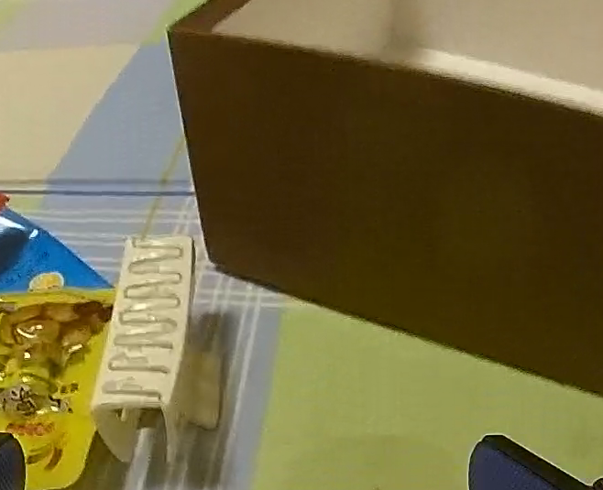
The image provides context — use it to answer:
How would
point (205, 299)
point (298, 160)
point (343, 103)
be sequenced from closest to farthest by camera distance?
point (343, 103)
point (298, 160)
point (205, 299)

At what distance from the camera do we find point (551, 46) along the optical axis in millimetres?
414

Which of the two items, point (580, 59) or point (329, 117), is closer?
point (329, 117)

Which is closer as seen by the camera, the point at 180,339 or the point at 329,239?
the point at 180,339

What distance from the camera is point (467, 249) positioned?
23.8 centimetres

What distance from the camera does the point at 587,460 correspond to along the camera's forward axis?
232 millimetres

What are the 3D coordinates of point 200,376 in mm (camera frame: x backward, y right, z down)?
(-267, -40, 52)

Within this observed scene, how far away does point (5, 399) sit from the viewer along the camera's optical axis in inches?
9.63

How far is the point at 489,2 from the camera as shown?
41.5cm

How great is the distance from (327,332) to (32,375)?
0.121 meters

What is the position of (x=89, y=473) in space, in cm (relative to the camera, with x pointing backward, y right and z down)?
(-23.5, -7.8, 8.5)

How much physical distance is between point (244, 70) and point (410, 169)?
0.066m

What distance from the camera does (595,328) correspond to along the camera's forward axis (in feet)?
0.761

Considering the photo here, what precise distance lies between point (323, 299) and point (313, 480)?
84 millimetres

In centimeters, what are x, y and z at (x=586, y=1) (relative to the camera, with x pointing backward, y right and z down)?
(-38.3, 17.9, -15.2)

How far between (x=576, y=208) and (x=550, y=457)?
0.095m

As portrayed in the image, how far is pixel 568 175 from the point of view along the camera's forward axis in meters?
0.198

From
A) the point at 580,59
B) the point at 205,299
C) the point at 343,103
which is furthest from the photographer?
the point at 580,59

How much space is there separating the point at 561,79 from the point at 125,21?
337 mm

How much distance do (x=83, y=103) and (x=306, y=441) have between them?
290 mm

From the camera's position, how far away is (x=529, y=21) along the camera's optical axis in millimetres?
410

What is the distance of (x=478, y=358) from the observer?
0.271 metres

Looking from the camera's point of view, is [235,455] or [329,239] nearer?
[235,455]
